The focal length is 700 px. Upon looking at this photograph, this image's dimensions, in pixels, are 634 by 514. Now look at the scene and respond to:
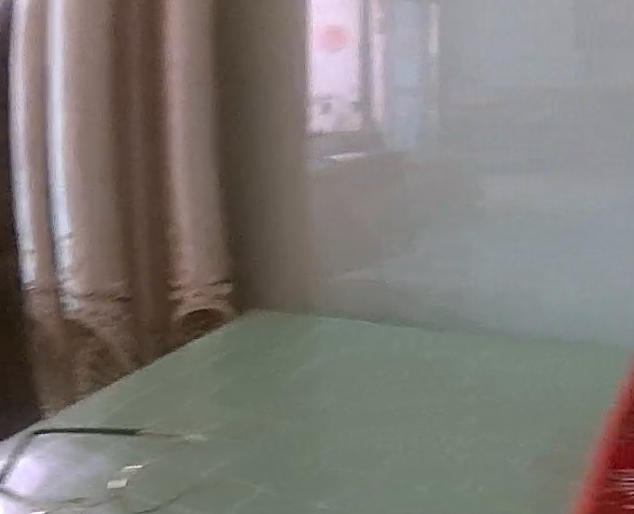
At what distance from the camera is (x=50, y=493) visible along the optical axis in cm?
34.0

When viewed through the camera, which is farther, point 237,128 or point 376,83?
point 237,128

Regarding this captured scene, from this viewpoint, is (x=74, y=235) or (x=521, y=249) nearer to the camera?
(x=521, y=249)

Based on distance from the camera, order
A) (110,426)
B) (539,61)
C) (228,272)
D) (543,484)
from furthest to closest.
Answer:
(228,272), (539,61), (110,426), (543,484)

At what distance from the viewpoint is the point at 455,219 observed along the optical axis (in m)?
0.578

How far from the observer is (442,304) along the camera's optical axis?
599 mm

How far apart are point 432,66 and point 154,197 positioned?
0.943 feet

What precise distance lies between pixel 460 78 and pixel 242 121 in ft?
0.749

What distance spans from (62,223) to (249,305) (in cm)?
21.5

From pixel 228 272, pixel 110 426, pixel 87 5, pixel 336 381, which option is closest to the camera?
pixel 110 426

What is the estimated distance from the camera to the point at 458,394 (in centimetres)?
42.7

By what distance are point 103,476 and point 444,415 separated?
20.0 cm

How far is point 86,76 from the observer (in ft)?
1.982

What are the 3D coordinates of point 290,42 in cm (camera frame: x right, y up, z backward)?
(-3.2, 20.4, -64.4)

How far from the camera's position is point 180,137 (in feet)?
2.095

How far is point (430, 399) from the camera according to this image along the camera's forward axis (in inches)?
16.59

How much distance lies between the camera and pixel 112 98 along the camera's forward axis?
2.068 ft

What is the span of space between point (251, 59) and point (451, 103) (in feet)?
0.711

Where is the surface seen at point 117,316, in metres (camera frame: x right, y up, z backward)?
(-0.189, -0.048, -0.642)

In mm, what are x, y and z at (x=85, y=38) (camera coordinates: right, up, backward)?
(-217, 205, -597)

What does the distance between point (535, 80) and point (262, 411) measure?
0.325 m

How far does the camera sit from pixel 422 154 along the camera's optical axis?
587 millimetres

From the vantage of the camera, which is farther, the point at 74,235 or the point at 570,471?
the point at 74,235
